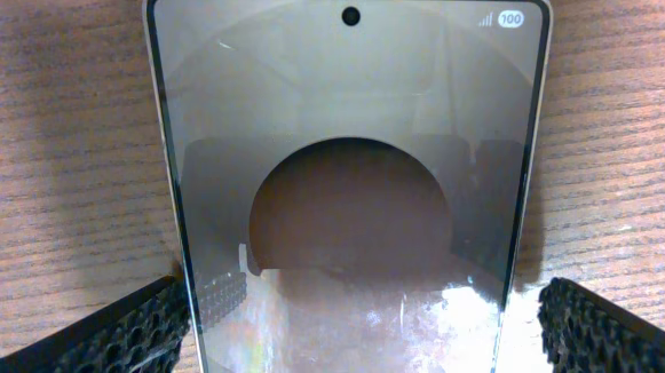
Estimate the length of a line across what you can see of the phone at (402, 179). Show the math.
True size ≈ 8.6 cm
Endpoints: (170, 177), (528, 181)
Apparent size = √((528 - 170)² + (181 - 177)²) = 358 px
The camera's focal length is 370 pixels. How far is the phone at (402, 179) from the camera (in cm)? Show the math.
Distance from the camera = focal length × true size / apparent size = 370 × 8.6 / 358 = 8.9 cm
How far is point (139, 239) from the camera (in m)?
0.091
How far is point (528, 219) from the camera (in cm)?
9.6
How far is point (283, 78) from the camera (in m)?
0.080
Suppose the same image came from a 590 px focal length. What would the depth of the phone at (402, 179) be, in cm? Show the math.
Distance from the camera = focal length × true size / apparent size = 590 × 8.6 / 358 = 14.2 cm
